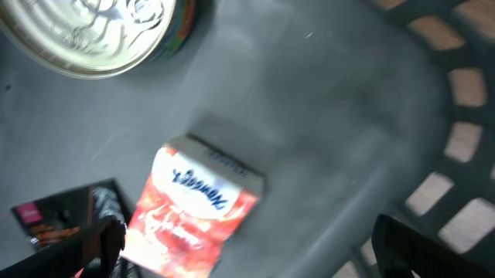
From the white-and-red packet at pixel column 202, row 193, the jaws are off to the right as seen in the photo.
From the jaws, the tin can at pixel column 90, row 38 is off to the left as seen in the photo.
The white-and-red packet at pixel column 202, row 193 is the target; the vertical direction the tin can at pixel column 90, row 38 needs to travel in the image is down.
